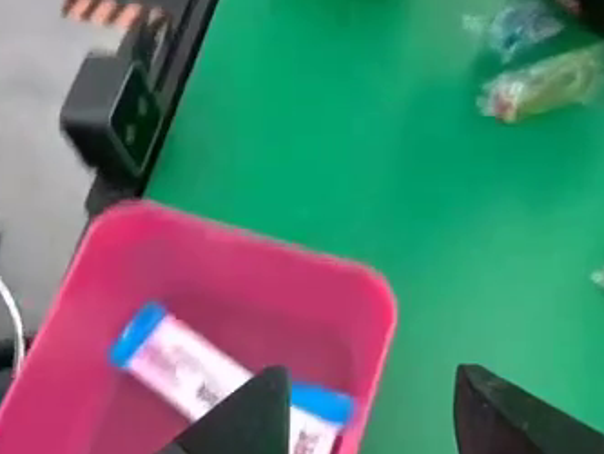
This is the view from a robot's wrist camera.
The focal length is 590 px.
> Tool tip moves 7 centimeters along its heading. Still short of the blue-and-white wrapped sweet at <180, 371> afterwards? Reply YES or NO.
YES.
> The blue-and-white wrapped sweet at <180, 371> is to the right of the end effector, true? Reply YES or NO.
NO.
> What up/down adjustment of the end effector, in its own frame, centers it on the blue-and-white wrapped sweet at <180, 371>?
Down: 7.0 centimeters.
